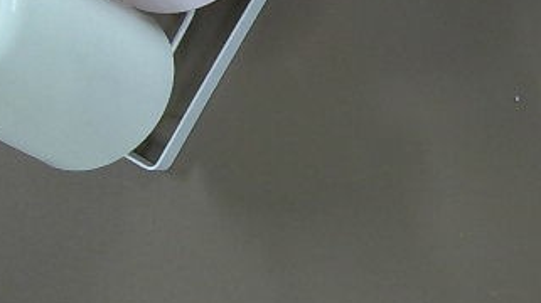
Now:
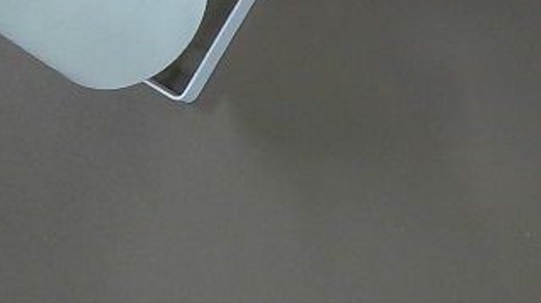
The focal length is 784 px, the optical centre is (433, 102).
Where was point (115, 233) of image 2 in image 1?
[94, 300]
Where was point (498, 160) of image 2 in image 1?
[463, 221]
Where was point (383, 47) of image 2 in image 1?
[350, 113]
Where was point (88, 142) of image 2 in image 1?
[67, 211]
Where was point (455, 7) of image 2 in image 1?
[419, 73]
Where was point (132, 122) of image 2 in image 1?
[109, 191]
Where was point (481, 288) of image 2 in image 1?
out of view
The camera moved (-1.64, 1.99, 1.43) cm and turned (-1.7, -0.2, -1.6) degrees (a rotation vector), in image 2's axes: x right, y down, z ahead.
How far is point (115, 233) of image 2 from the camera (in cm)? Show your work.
Match in image 1: (94, 300)
Lens distortion: small
Corrected for the turn = (94, 300) rotated by (1.7, 0.2, 1.6) degrees = (95, 266)
Disparity in y = 266 − 233 = 33 px
Pixels from centre = 266 − 102 = 164 px
Depth = (focal length × move down − pixels from centre × move ahead) ÷ disparity = (784 × 1.99 − 164 × 1.43) ÷ 33 = (1560.16 − 234.52) ÷ 33 = 1325.64 ÷ 33 = 40.2 cm
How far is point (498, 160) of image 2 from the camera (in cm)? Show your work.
Match in image 1: (463, 221)
Lens distortion: small
Corrected for the turn = (463, 221) rotated by (1.7, 0.2, 1.6) degrees = (463, 198)
Disparity in y = 198 − 160 = 38 px
Pixels from centre = 198 − 102 = 96 px
Depth = (focal length × move down − pixels from centre × move ahead) ÷ disparity = (784 × 1.99 − 96 × 1.43) ÷ 38 = (1560.16 − 137.28) ÷ 38 = 1422.88 ÷ 38 = 37.4 cm
